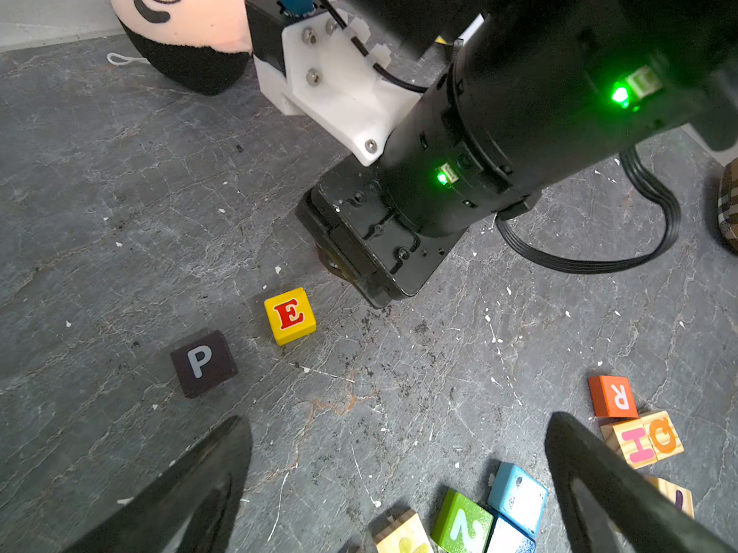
[INFO] the block at <292, 320> grip opening: 29 mm
